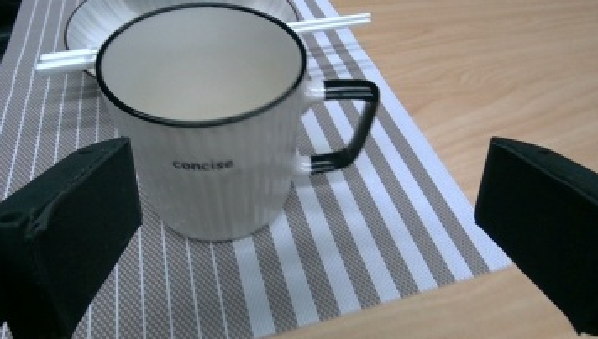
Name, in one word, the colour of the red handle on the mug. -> Black
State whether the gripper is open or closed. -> The gripper is open.
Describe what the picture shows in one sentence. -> A white ribbed mug with a black rim and handle stands on a striped placemat on a wooden table, with a dish and white chopsticks behind it and dark gripper fingers at both sides.
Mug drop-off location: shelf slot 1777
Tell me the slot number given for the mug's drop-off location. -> The mug's drop-off location is shelf slot 1777.
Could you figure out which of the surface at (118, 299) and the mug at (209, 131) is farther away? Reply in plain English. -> The surface at (118, 299) is more distant.
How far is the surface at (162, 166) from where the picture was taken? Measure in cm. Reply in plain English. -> 15.8 centimeters from the camera.
